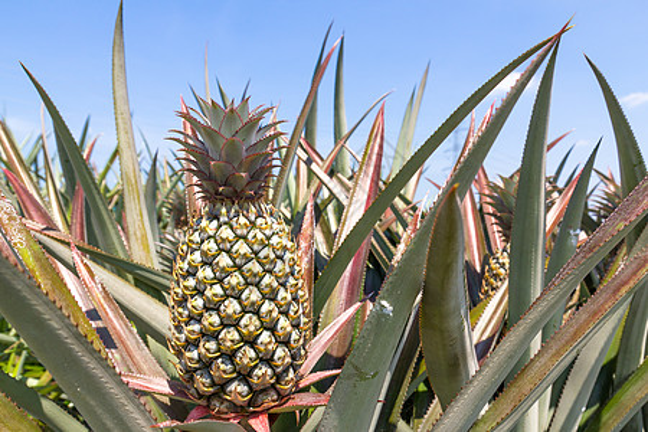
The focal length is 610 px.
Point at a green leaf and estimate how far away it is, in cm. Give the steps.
Position in the image: (532, 225)
Edge pixels: (520, 429), (558, 43)
Size in the image = sqrt((558 - 520)^2 + (429 - 43)^2) = 388 px
Physical size: about 35.7 cm
Depth = focal length * physical size / size in the image = 610 * 35.7 / 388 = 56.1 cm
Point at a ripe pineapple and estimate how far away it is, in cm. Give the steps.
Position in the image: (235, 271)
Edge pixels: (229, 107), (244, 412)
Size in the image = sqrt((244 - 229)^2 + (412 - 107)^2) = 305 px
Physical size: about 26.5 cm
Depth = focal length * physical size / size in the image = 610 * 26.5 / 305 = 53.0 cm
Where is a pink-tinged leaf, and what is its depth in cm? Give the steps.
Position in the image: (346, 225)
Edge pixels: (334, 366), (383, 104)
Size in the image = sqrt((383 - 334)^2 + (366 - 104)^2) = 267 px
Physical size: about 29.2 cm
Depth = focal length * physical size / size in the image = 610 * 29.2 / 267 = 66.7 cm
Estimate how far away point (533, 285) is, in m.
0.56
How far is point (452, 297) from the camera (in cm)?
45.7
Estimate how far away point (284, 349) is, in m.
0.53
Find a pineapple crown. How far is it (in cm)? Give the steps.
Position in the image: (228, 150)
Edge pixels: (196, 97), (258, 199)
Size in the image = sqrt((258 - 196)^2 + (199 - 97)^2) = 119 px
Physical size: about 10.9 cm
Depth = focal length * physical size / size in the image = 610 * 10.9 / 119 = 55.9 cm
